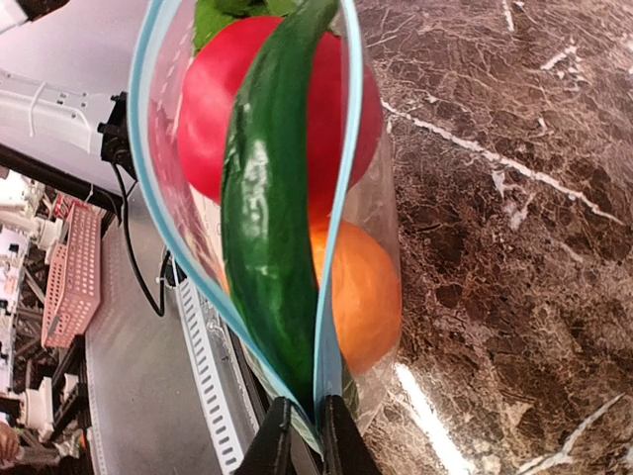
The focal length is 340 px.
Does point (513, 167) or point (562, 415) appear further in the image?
point (513, 167)

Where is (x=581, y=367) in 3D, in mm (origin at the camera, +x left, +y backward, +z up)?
(-149, -133, -70)

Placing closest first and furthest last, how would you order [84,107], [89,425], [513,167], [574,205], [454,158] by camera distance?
[574,205]
[513,167]
[454,158]
[84,107]
[89,425]

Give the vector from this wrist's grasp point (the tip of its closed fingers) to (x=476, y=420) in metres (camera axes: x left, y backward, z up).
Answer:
(-0.098, -0.067, -0.054)

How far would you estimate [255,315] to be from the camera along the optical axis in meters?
0.084

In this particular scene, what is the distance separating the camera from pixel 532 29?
0.203 m

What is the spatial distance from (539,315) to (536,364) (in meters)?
0.028

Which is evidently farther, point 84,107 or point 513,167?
point 84,107

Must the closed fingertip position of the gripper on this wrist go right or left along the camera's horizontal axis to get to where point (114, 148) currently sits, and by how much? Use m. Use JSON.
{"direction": "left", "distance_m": 0.224}

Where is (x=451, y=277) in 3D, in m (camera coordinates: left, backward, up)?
(-0.092, -0.201, -0.025)

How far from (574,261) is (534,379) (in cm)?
7.1

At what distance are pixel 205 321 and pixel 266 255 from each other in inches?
11.42

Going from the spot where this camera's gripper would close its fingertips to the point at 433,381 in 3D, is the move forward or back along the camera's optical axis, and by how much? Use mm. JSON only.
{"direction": "forward", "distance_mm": 92}

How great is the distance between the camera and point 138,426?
372mm

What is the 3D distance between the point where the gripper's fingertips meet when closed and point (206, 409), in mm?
257

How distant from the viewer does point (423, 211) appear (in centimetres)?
22.8

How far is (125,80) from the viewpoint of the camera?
0.497m

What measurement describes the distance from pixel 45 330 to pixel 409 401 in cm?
77.1

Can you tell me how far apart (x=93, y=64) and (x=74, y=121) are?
0.806 feet

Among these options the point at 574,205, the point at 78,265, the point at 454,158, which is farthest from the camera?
the point at 78,265

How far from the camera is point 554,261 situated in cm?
16.1

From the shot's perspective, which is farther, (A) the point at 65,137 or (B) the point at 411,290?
(A) the point at 65,137

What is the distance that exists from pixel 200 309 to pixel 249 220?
0.302 meters

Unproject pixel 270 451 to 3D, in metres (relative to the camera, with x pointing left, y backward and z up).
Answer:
(0.008, -0.064, -0.047)

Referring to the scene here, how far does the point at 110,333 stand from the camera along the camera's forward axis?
0.505m

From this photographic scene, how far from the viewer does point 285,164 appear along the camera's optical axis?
0.255 feet

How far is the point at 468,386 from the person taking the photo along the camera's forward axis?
172 mm
